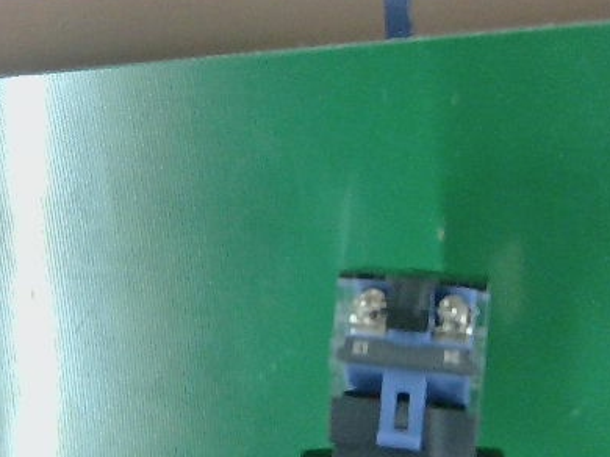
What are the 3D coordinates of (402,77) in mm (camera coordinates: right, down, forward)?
(28, -43, 205)

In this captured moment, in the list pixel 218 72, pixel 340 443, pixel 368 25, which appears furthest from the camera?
pixel 368 25

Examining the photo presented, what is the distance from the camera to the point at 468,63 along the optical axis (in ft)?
0.664

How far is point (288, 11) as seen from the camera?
0.275m

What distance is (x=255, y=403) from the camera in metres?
0.223

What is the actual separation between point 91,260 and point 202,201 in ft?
0.126

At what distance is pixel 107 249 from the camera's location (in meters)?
0.221

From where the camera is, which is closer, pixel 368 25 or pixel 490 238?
pixel 490 238

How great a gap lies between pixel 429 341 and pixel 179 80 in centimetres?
10.8

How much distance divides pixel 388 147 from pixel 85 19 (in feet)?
0.465

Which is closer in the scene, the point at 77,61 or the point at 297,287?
the point at 297,287

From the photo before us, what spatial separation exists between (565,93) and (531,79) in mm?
11

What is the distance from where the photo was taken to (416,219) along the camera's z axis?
212 millimetres

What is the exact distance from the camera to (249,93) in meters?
0.209

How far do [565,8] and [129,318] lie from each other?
19.0 centimetres

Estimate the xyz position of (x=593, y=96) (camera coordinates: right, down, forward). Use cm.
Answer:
(8.1, -3.7, 20.1)

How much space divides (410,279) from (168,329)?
0.312ft

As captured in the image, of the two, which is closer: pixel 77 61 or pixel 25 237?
pixel 25 237

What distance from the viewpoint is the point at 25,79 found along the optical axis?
0.214 metres

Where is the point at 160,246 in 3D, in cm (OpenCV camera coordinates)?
(-4.3, 0.5, 22.0)

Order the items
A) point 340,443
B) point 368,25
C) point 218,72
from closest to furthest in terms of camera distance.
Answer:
point 340,443 → point 218,72 → point 368,25

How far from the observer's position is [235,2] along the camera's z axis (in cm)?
27.6

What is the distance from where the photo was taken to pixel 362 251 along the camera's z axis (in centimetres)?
21.4
